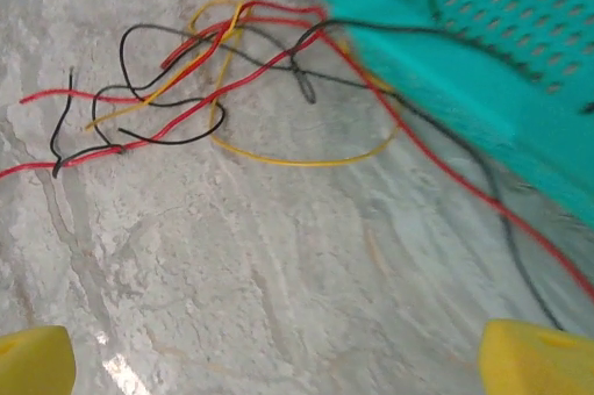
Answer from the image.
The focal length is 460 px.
From the fingertips, the distance to the teal basket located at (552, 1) comes to 245 millimetres.
